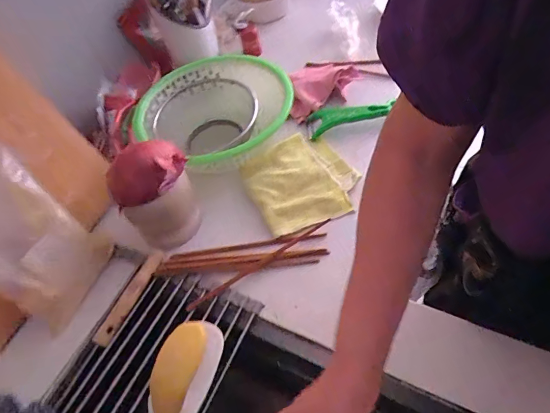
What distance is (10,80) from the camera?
495 millimetres

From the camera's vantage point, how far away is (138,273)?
0.529 metres

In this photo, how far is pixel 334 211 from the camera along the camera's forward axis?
1.861 ft

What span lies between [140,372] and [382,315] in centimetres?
31.3

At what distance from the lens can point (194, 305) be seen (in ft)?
1.666

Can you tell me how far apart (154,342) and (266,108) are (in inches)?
18.07

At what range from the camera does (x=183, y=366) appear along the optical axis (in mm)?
425

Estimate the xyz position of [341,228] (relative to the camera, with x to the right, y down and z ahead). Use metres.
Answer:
(0.098, 0.032, 0.545)

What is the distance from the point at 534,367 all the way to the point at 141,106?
29.06 inches

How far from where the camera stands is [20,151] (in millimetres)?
521

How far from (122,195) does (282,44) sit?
2.291ft

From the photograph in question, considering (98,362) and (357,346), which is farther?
(98,362)

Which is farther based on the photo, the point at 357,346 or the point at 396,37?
the point at 357,346

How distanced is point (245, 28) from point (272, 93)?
0.254 metres

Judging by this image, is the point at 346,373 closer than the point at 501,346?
Yes

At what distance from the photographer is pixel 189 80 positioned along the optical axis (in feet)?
2.378

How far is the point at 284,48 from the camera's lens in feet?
3.310

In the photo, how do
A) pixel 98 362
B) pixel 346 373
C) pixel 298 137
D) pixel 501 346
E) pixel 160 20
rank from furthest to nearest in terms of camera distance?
pixel 160 20
pixel 298 137
pixel 501 346
pixel 98 362
pixel 346 373

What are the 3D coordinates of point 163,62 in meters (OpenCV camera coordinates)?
(-0.289, -0.372, 0.960)

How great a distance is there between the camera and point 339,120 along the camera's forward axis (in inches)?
25.83

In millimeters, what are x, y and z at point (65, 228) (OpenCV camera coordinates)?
(-300, 32, 530)

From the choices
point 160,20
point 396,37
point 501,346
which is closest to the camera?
point 396,37

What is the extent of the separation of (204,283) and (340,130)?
0.348 metres
